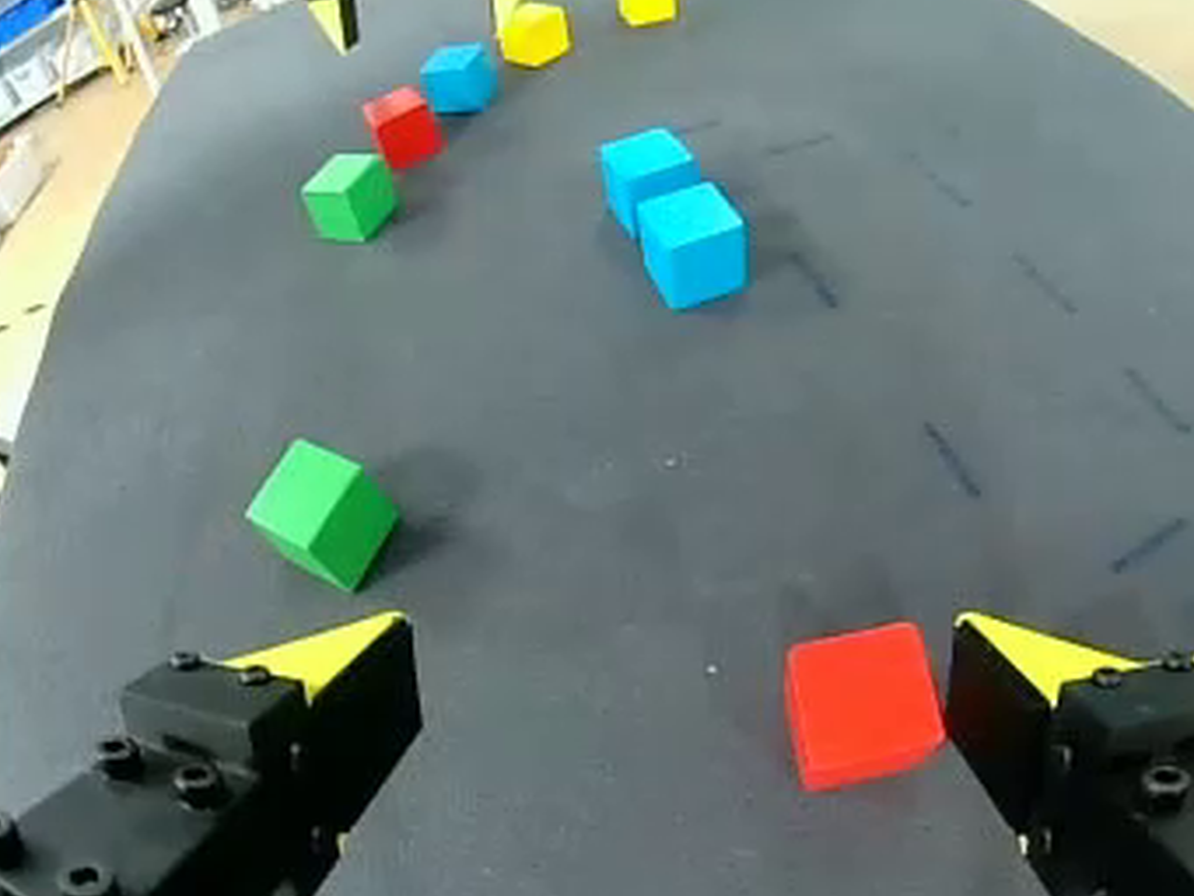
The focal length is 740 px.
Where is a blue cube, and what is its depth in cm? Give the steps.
Location: (691, 232)
Opposite edges: (679, 190), (713, 300)
Size in pixels = √((713 - 679)² + (300 - 190)²) = 115 px
Physical size ≈ 4.2 cm
Depth = focal length × physical size / size in pixels = 740 × 4.2 / 115 = 27.0 cm
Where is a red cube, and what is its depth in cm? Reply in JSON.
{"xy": [863, 691], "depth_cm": 14.7}
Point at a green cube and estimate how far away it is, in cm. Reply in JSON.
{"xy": [316, 505], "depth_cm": 18.6}
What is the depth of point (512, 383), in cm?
25.0
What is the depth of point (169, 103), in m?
0.474
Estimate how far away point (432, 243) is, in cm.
30.6
